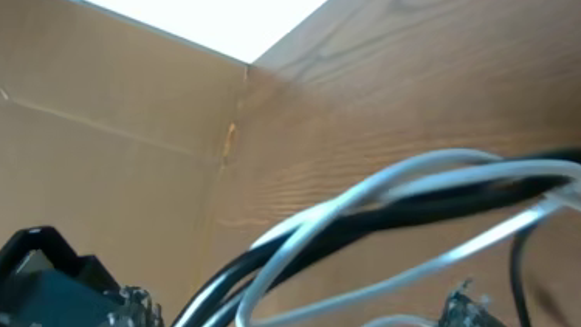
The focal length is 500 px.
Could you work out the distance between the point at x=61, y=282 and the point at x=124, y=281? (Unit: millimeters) 811 mm.
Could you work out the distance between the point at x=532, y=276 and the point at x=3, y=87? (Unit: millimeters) 867 mm.
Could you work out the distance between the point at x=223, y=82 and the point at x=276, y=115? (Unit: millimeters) 253 mm.
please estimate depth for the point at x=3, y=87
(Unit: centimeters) 85.7 cm.
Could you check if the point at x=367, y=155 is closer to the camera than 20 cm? No.
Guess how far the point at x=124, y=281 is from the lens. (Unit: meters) 0.902 m.
